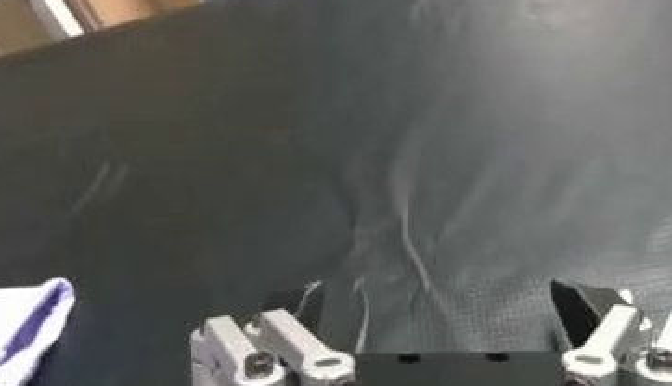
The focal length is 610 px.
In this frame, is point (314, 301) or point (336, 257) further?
point (336, 257)

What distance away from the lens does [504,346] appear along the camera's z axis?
23.8cm

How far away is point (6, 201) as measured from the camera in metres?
0.45

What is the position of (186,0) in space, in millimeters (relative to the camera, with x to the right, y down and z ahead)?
(-561, -730, 2351)

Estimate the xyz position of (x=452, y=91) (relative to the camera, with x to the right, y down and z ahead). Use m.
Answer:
(0.070, -0.061, 0.361)

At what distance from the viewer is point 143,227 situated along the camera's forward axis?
1.236 ft

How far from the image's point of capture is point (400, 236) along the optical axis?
11.72 inches

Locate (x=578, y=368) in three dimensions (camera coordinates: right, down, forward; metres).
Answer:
(0.059, 0.043, 0.146)

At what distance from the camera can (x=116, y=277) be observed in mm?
354

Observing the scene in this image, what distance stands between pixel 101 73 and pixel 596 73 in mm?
418

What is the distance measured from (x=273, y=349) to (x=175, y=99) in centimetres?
33.0

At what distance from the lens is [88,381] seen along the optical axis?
30.8cm

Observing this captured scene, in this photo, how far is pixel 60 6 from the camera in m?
1.30

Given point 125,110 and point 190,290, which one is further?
point 125,110

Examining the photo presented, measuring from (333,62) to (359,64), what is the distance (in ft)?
0.07

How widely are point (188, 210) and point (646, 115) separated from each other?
0.26 meters

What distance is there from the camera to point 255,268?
1.047 ft

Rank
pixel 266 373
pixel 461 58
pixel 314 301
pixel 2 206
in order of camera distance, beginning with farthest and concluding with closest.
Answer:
pixel 2 206 > pixel 461 58 > pixel 314 301 > pixel 266 373

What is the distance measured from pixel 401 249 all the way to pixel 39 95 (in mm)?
413

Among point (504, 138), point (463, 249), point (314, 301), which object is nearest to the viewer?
point (314, 301)

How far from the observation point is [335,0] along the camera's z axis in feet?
1.63

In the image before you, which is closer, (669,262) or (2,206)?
(669,262)

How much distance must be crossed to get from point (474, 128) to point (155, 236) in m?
0.19
